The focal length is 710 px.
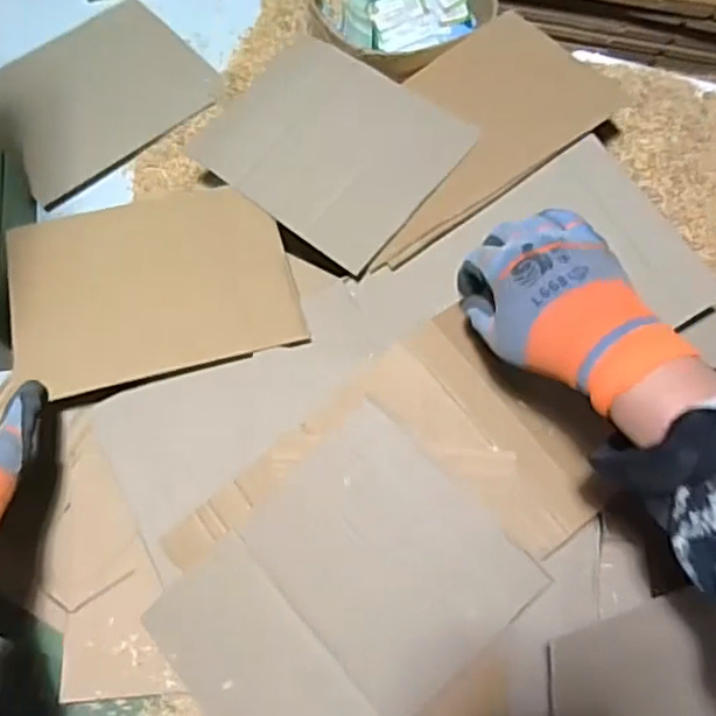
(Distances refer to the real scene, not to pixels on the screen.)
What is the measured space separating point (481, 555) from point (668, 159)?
37.8 centimetres

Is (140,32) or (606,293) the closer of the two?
(606,293)

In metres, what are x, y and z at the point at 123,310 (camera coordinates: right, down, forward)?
(-0.199, -0.042, 0.590)

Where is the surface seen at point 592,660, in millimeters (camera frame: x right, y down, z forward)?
(157, 201, 503)

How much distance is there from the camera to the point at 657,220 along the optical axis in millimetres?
555

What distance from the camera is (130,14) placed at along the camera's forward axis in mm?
765

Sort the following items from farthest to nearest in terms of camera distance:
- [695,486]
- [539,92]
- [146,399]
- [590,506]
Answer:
1. [539,92]
2. [146,399]
3. [590,506]
4. [695,486]

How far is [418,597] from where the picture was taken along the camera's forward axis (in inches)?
19.94

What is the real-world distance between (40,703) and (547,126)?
2.019ft

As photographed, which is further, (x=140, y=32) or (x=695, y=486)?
(x=140, y=32)

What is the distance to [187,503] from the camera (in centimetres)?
54.6

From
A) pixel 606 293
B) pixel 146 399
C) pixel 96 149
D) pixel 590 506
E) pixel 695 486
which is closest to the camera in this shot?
pixel 695 486

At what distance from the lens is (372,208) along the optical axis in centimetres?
62.5

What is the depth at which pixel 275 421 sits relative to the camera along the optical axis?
55.1 centimetres

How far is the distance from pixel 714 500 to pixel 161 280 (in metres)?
0.44

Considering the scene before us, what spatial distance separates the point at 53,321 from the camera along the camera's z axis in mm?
577

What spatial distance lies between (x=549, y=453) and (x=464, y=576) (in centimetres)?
10.6

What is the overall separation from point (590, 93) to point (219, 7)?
1.559ft

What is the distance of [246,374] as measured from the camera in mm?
577

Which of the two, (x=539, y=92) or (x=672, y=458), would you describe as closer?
(x=672, y=458)

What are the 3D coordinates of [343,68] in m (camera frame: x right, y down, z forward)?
(-0.016, -0.283, 0.672)

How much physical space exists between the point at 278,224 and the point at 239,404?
0.565ft

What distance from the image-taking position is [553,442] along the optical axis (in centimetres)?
52.8
